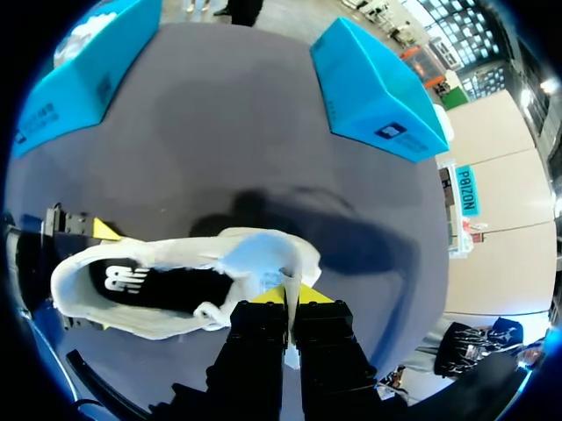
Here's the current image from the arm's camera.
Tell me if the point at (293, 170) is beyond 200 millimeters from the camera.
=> yes
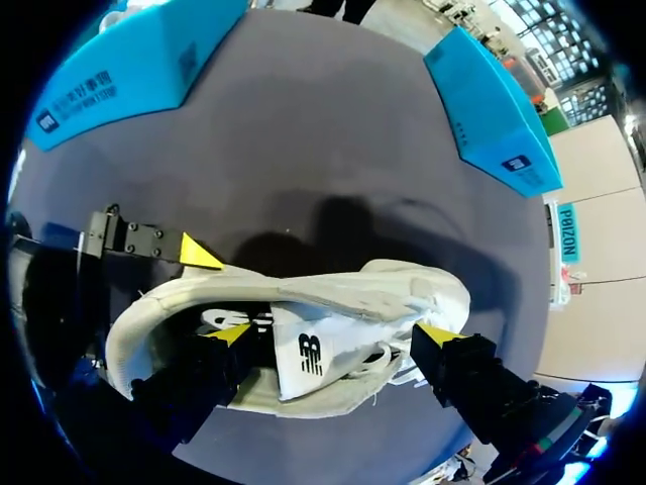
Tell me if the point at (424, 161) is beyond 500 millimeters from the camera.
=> no
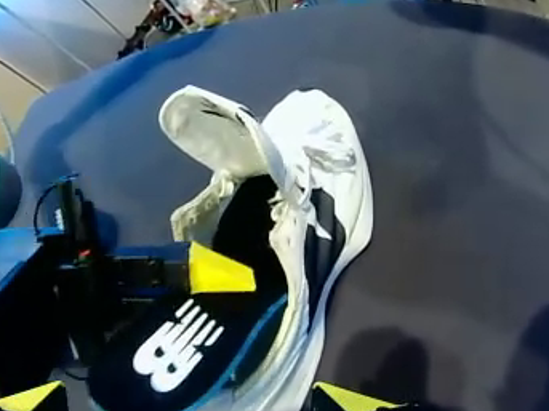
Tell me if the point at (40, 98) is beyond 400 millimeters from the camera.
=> yes
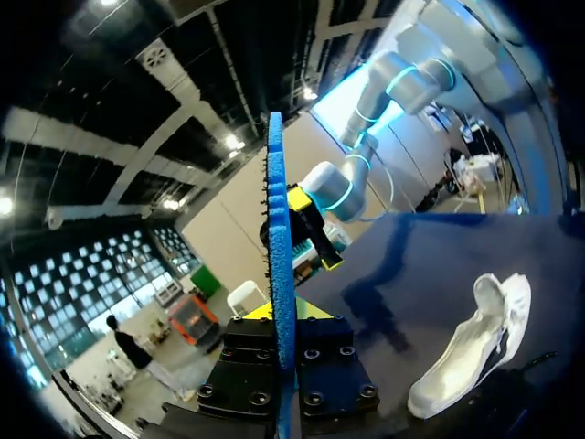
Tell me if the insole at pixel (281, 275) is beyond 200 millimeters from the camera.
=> no
